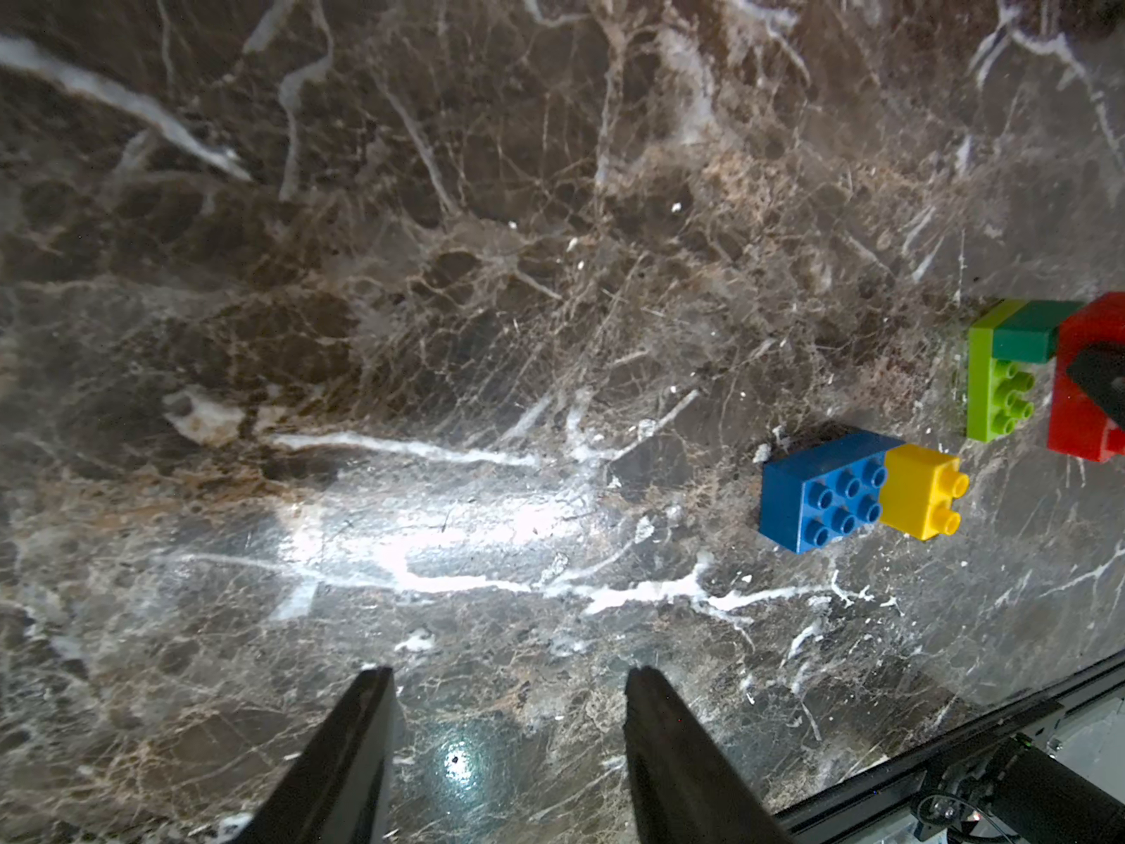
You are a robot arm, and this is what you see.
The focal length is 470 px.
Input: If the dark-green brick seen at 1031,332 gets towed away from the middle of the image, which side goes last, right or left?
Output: left
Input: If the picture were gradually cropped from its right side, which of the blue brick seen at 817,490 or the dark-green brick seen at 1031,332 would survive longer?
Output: the blue brick
